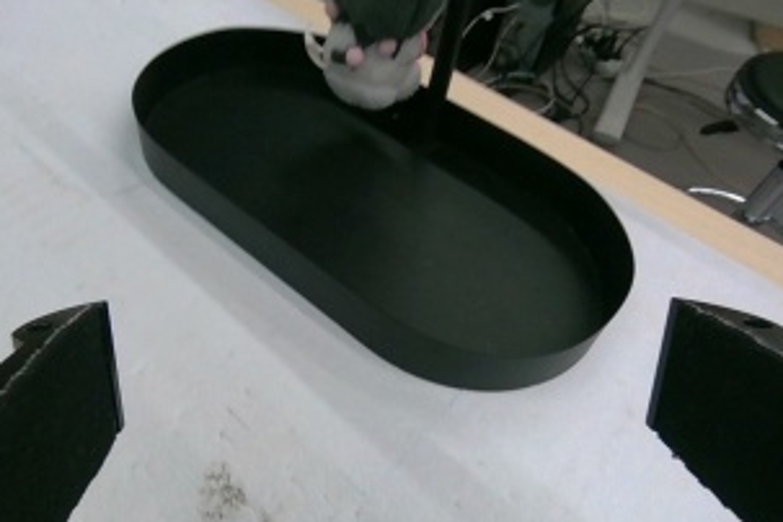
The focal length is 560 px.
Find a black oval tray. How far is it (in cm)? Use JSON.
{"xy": [202, 156], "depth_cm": 33.0}
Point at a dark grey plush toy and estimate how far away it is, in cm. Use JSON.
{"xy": [370, 40], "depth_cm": 28.2}
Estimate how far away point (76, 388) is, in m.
0.076
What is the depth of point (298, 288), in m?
0.271
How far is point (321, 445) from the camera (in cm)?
22.7
